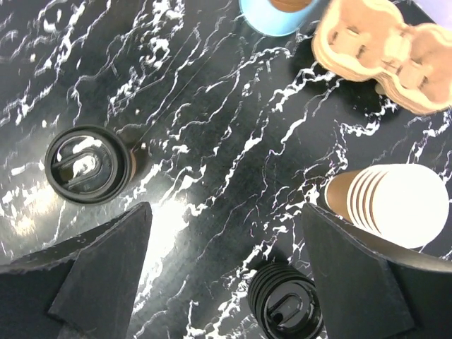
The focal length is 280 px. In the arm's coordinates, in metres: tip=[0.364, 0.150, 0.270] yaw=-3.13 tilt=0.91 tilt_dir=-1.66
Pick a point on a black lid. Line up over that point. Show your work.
Black lid: at (88, 160)
Going straight down, the gripper lands at: (205, 191)
Error right in the picture ≈ -0.126 m
Error up in the picture ≈ 0.037 m
Picture right, in the arm's axes = (cos(yaw), sin(yaw)) = (cos(-3.13), sin(-3.13)) = (-1.000, -0.012)
Picture up, in the arm's axes = (-sin(yaw), cos(yaw)) = (0.012, -1.000)
Move = error right × picture right + error up × picture up = -0.126 × (-1.000, -0.012) + 0.037 × (0.012, -1.000) = (0.126, -0.035) m
New position = tip + move = (0.364, 0.150) + (0.126, -0.035) = (0.490, 0.115) m
Distance to move = √(0.126² + (-0.035)²) = 0.131 m
Lined up already (within 0.02 m)? 0.131 ≥ 0.02, so no
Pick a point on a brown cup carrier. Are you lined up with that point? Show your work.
Brown cup carrier: at (363, 42)
Going straight down, the gripper lands at: (205, 191)
Error right in the picture ≈ 0.229 m
Error up in the picture ≈ 0.216 m
Picture right, in the arm's axes = (cos(yaw), sin(yaw)) = (cos(-3.13), sin(-3.13)) = (-1.000, -0.012)
Picture up, in the arm's axes = (-sin(yaw), cos(yaw)) = (0.012, -1.000)
Move = error right × picture right + error up × picture up = 0.229 × (-1.000, -0.012) + 0.216 × (0.012, -1.000) = (-0.226, -0.219) m
New position = tip + move = (0.364, 0.150) + (-0.226, -0.219) = (0.138, -0.069) m
Distance to move = √((-0.226)² + (-0.219)²) = 0.315 m
Lined up (within 0.02 m)? 0.315 ≥ 0.02, so no
